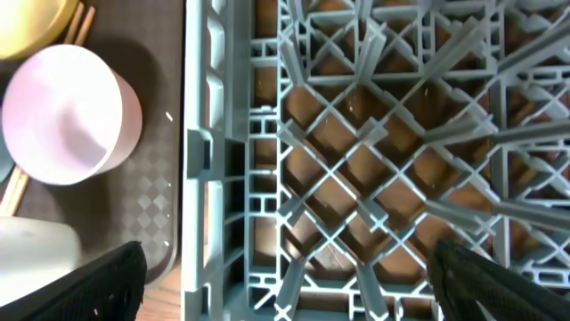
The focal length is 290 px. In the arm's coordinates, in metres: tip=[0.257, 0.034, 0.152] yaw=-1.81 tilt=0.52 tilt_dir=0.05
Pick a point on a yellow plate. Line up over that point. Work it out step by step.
Yellow plate: pixel (34, 19)
Going straight down, the gripper lands at: (311, 214)
Offset right in the picture ≈ -0.291 m
Offset up in the picture ≈ 0.196 m
Picture right, in the arm's axes = (cos(yaw), sin(yaw)) = (cos(-1.81), sin(-1.81)) = (-0.237, -0.972)
Picture up, in the arm's axes = (-sin(yaw), cos(yaw)) = (0.972, -0.237)
Move = offset right · picture right + offset up · picture up = -0.291 · (-0.237, -0.972) + 0.196 · (0.972, -0.237) = (0.259, 0.236) m
Target = tip + move = (0.257, 0.034) + (0.259, 0.236) = (0.516, 0.270) m
Distance to move = √(0.259² + 0.236²) = 0.350 m
Lined up before moving (within 0.02 m)? 0.350 ≥ 0.02, so no
